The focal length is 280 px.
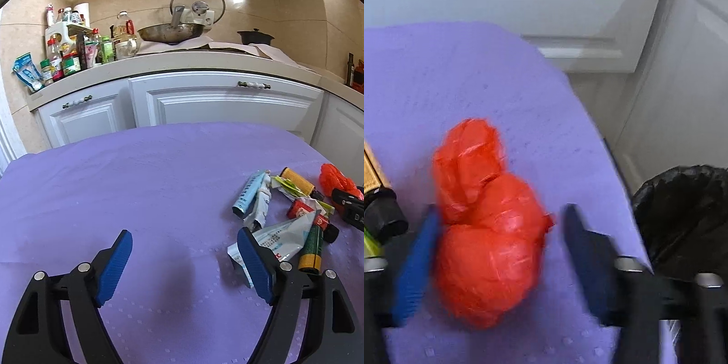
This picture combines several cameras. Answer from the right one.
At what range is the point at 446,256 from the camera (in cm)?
9.4

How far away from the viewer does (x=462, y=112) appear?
7.33 inches

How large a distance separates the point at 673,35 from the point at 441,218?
2.133 ft

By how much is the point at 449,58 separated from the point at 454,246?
19.8 cm

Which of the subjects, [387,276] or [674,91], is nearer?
[387,276]

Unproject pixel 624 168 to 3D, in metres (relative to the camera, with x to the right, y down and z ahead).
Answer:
(0.251, -0.036, 0.871)

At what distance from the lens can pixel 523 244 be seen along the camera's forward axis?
9.9 centimetres

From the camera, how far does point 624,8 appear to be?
1.669 ft

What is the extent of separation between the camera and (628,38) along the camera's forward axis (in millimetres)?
578

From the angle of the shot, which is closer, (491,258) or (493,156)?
(491,258)

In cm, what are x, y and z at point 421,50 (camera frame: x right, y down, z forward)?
(-11.8, -12.6, 23.0)

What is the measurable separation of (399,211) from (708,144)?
59.3 centimetres

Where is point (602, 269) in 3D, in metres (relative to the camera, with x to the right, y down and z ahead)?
(0.018, 0.028, 0.085)

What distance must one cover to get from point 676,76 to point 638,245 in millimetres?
565

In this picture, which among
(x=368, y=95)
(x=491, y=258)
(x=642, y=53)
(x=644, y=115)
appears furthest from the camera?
(x=644, y=115)

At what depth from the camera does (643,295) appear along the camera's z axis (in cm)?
7.1

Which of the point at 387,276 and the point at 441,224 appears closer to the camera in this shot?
the point at 387,276

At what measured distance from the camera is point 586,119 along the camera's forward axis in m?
0.207

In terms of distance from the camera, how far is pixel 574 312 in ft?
0.394

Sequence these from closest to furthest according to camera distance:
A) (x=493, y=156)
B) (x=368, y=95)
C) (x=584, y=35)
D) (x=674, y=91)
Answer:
(x=493, y=156)
(x=368, y=95)
(x=584, y=35)
(x=674, y=91)

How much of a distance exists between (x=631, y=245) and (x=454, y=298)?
0.096m

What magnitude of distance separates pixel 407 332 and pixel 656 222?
303mm

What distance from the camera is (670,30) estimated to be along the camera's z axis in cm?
54.4
